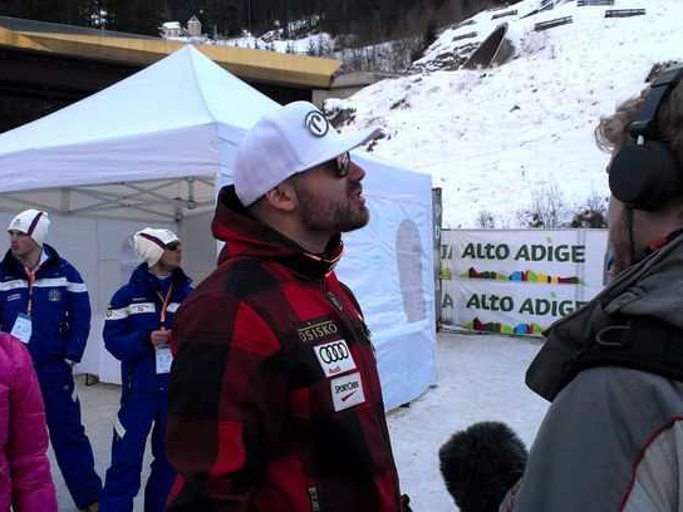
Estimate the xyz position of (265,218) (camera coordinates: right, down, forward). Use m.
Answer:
(-0.20, -0.10, 1.57)

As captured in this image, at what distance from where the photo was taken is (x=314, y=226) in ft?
5.11

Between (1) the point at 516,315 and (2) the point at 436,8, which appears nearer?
(1) the point at 516,315

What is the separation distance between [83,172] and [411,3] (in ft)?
237

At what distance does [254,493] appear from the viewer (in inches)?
51.0

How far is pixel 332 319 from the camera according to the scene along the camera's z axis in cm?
147

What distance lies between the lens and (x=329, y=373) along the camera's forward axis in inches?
53.6

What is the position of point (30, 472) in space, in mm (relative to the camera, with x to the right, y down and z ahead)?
(-1196, 833, 2225)

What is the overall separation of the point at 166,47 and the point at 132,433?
29.4m

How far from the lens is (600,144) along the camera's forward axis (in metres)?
1.24

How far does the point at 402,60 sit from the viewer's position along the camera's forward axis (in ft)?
161

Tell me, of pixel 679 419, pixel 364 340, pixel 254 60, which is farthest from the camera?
pixel 254 60

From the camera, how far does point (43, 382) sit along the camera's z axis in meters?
4.24

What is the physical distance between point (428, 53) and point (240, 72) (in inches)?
561

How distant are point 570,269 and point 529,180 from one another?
9.20m

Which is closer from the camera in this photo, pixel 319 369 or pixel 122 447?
pixel 319 369

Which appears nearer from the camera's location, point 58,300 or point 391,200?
point 58,300

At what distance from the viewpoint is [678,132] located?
946 mm

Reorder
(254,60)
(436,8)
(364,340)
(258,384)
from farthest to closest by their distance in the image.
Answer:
(436,8), (254,60), (364,340), (258,384)

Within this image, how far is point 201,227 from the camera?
26.9ft

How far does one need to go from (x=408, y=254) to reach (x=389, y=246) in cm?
68

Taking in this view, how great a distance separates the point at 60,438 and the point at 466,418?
408cm

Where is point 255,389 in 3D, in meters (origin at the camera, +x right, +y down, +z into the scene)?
(-0.19, 0.29, 1.26)
